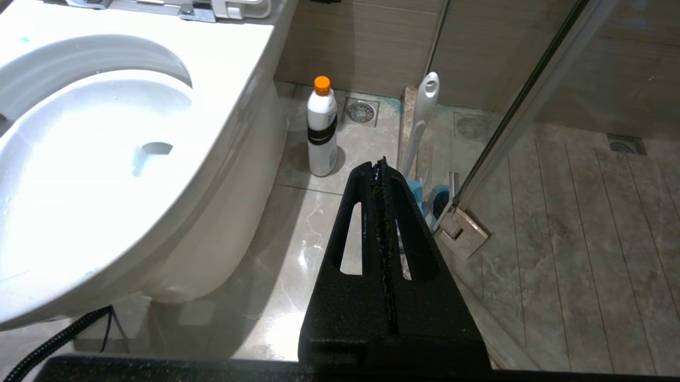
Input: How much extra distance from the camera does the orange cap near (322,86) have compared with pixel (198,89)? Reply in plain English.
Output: 198 mm behind.
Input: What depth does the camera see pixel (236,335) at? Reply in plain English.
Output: The camera is 643 mm from pixel (236,335).
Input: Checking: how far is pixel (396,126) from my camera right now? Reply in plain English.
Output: It's about 915 mm away.
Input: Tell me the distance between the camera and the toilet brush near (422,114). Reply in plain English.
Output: Close to 442 mm.
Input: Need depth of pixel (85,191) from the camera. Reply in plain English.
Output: 509 mm or so.
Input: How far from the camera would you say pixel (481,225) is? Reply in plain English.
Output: It's roughly 420 mm from the lens.
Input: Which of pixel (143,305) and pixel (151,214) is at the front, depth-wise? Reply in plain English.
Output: pixel (151,214)
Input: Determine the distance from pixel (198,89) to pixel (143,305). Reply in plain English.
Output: I'd say 481 mm.
